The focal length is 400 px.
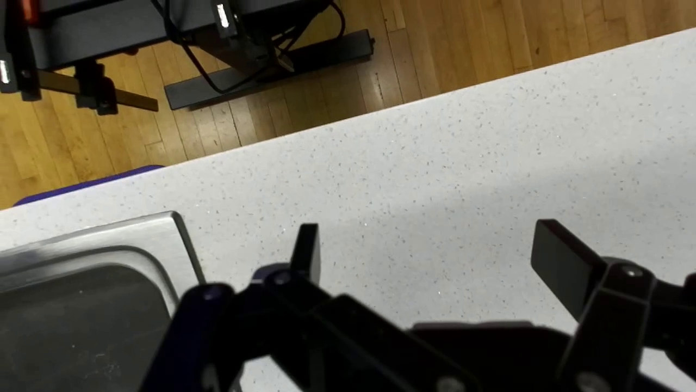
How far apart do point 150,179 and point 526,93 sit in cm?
37.4

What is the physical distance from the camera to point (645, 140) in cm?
38.6

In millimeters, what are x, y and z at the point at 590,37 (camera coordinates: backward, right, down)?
(-1213, 730, -471)

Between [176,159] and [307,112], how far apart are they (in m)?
0.444

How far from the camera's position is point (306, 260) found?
127 mm

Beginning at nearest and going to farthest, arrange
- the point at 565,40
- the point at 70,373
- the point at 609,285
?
the point at 609,285, the point at 70,373, the point at 565,40

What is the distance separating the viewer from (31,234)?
1.307ft

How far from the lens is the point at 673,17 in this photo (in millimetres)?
1208

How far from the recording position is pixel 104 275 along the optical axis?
406 mm

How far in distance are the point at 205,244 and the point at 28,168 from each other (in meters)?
1.244

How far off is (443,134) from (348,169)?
0.098m

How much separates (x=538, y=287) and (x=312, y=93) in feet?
3.184

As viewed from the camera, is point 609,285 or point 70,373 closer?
point 609,285

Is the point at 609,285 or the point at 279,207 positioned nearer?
the point at 609,285

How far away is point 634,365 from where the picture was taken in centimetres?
7.3

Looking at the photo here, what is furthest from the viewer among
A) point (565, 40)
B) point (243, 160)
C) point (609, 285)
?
point (565, 40)

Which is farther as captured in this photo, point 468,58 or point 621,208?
point 468,58

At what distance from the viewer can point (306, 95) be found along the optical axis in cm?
123.3

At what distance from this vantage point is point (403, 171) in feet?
1.277

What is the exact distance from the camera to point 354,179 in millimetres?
390

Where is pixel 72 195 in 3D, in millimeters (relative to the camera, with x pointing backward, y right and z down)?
(-393, -277, 4)

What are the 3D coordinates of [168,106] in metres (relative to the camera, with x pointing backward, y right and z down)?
(-1.238, -0.572, -0.263)
